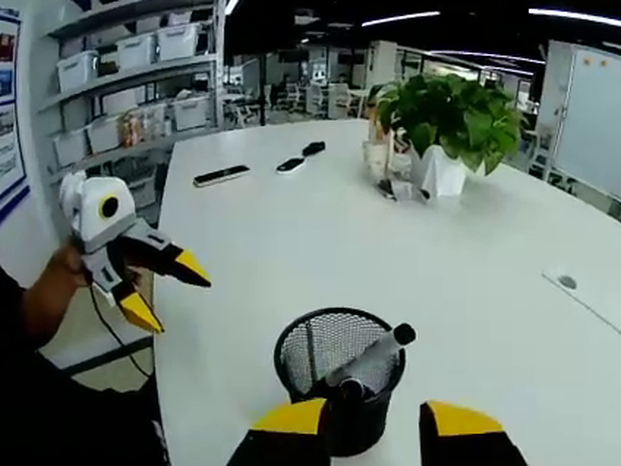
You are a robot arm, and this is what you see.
### Find the real distance, not the image one, between the point at column 444, row 81 and the point at column 583, row 153. I need it in inches.
33.8

### The point at column 583, row 153 is how far from the camera (inches)?
33.9

### Tell me if the point at column 444, row 81 is nearer to the camera than 9.5 inches. Return a boolean.
False

### distance camera the point at column 169, row 450
I need it in inches.
8.2

### Depth reading at the point at column 445, row 307 (inches)?
14.2

### What's the distance from my viewpoint to the point at column 252, row 435 (inches)?
2.9

### How far does the point at column 220, row 249 lie from the point of view of this shot (inches)?
20.1

